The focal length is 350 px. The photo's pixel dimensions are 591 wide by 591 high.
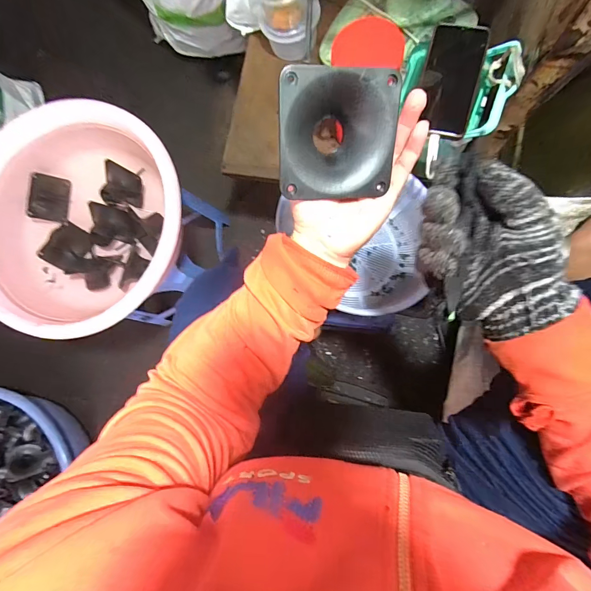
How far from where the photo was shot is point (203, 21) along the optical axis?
3.327 ft

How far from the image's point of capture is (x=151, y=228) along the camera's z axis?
67.5cm

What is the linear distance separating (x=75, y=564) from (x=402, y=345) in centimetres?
103.8

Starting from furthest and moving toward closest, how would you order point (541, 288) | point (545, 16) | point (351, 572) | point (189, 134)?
point (189, 134)
point (545, 16)
point (541, 288)
point (351, 572)

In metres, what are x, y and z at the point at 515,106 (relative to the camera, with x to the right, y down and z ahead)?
(0.304, -0.261, 0.482)

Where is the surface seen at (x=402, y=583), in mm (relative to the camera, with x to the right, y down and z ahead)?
(56, 150, 181)

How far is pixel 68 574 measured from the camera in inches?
5.65

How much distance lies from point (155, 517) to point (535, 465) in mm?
342

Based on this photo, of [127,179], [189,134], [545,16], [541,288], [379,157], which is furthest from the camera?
[189,134]

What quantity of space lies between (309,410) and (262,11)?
0.96 m

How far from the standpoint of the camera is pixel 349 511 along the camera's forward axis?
8.76 inches

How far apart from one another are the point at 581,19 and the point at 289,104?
34.3 centimetres

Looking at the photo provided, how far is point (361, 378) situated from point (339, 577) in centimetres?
93.4

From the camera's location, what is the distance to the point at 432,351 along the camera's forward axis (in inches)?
41.73

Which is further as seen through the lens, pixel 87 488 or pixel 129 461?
pixel 129 461

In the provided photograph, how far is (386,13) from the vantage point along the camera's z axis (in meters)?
0.66

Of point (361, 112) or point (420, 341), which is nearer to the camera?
point (361, 112)

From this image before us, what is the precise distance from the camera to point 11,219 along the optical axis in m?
0.68

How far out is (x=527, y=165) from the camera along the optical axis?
0.88 m

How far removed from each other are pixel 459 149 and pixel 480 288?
37.3cm

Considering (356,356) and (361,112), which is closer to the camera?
(361,112)

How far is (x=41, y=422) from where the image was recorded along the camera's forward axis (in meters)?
1.02

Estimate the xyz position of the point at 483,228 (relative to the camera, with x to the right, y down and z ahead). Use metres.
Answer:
(0.149, -0.053, 0.277)
